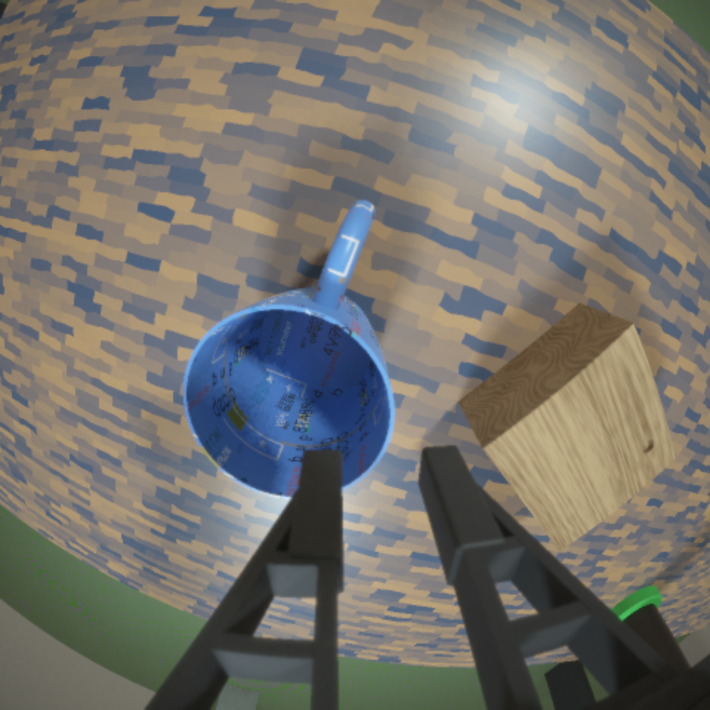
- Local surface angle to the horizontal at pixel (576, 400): 0 deg
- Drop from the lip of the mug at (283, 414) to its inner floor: 0.08 m
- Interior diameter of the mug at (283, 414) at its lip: 0.07 m
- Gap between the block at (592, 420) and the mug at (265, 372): 0.05 m
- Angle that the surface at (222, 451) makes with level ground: 89 deg
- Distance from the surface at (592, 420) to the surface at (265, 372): 0.18 m
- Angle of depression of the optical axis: 72 deg
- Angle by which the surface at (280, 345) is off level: 0 deg
